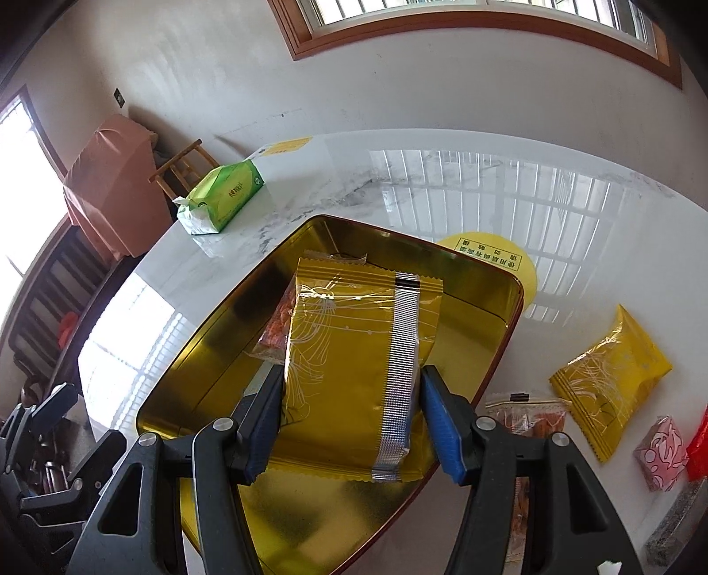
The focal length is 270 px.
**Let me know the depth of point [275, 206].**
Around 14.3 inches.

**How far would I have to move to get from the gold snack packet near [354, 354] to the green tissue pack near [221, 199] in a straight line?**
Around 14.5 inches.

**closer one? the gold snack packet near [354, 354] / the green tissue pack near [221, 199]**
The gold snack packet.

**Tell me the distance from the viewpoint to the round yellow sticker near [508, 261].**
Around 7.8 inches.

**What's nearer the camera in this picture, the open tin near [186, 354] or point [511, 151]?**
The open tin near [186, 354].

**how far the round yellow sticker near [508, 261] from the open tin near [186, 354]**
Around 10.5 inches.

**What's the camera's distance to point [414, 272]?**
Around 7.6 inches.

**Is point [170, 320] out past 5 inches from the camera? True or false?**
True.

